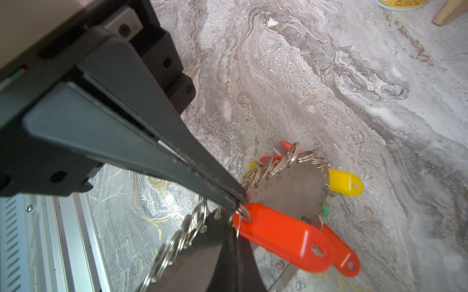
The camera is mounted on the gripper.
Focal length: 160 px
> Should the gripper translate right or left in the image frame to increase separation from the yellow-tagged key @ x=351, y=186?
Left.
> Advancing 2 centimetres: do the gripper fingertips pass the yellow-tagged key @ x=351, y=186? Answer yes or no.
No.
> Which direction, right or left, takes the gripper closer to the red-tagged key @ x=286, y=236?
Right.
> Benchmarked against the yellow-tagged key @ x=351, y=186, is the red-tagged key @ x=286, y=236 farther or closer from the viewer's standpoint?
Closer.
